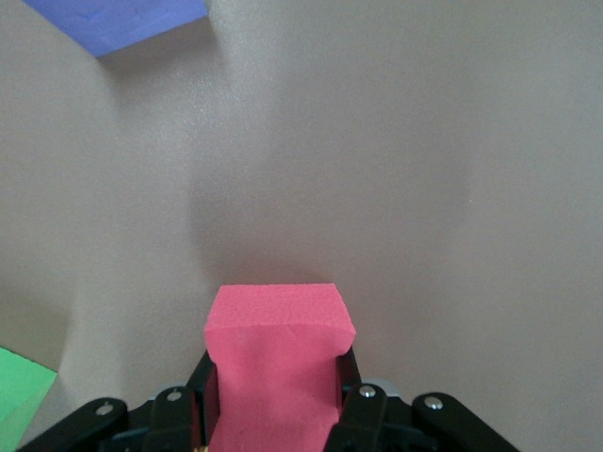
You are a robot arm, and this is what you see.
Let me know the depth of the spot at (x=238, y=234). Roughly 19.0 centimetres from the viewpoint.
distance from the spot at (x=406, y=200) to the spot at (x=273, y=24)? Close to 11.2 centimetres.
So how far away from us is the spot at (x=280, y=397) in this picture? Depth: 13.6 centimetres.
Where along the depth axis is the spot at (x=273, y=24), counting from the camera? 18.1 centimetres or so.
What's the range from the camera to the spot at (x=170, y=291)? It's 18.9 centimetres away.
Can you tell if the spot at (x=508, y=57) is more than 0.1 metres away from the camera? yep
